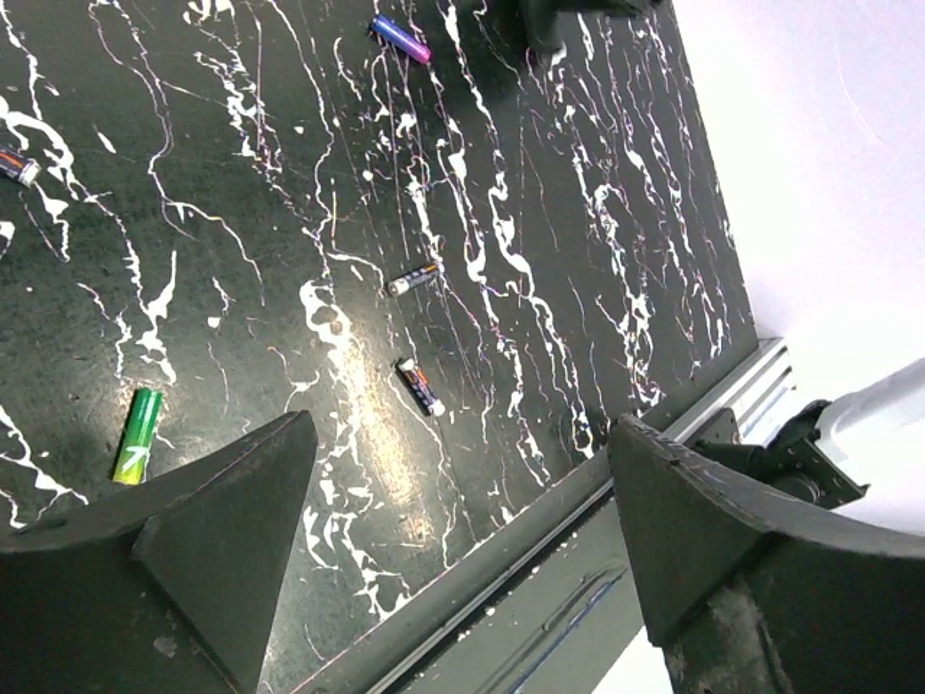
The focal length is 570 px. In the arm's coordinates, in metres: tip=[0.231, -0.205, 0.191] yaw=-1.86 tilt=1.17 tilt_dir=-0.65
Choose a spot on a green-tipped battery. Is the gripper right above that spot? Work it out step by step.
Green-tipped battery: at (146, 404)
Where the gripper would land: (227, 435)
Gap right in the image ≈ -0.040 m
Gap up in the image ≈ 0.012 m
Image right, in the arm's axes = (cos(yaw), sin(yaw)) = (cos(-1.86), sin(-1.86)) = (-0.285, -0.958)
Image up, in the arm's axes = (-sin(yaw), cos(yaw)) = (0.958, -0.285)
Move = gap right * image right + gap up * image up = -0.040 * (-0.285, -0.958) + 0.012 * (0.958, -0.285) = (0.023, 0.035) m
Goal = tip + move = (0.231, -0.205) + (0.023, 0.035) = (0.254, -0.170) m
Distance to move = sqrt(0.023^2 + 0.035^2) = 0.042 m
Lined up (within 0.02 m)? 0.042 >= 0.02, so no
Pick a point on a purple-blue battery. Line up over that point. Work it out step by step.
Purple-blue battery: at (383, 25)
Where the gripper would land: (227, 435)
Gap right in the image ≈ 0.070 m
Gap up in the image ≈ 0.268 m
Image right, in the arm's axes = (cos(yaw), sin(yaw)) = (cos(-1.86), sin(-1.86)) = (-0.285, -0.958)
Image up, in the arm's axes = (-sin(yaw), cos(yaw)) = (0.958, -0.285)
Move = gap right * image right + gap up * image up = 0.070 * (-0.285, -0.958) + 0.268 * (0.958, -0.285) = (0.237, -0.143) m
Goal = tip + move = (0.231, -0.205) + (0.237, -0.143) = (0.468, -0.348) m
Distance to move = sqrt(0.237^2 + (-0.143)^2) = 0.277 m
Already lined up (within 0.02 m)? 0.277 >= 0.02, so no
